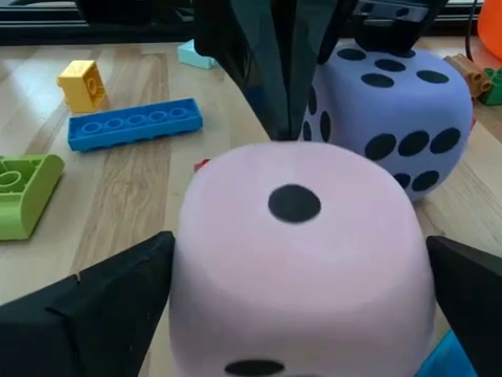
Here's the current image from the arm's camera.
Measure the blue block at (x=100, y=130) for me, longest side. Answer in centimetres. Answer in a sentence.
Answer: The length of the blue block at (x=100, y=130) is about 9.7 centimeters.
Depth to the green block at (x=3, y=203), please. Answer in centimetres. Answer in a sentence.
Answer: Measured from the camera, the green block at (x=3, y=203) is 18.4 centimeters away.
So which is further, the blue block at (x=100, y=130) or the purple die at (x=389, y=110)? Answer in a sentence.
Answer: Out of the blue block at (x=100, y=130) and the purple die at (x=389, y=110), the one further from the camera is the blue block.
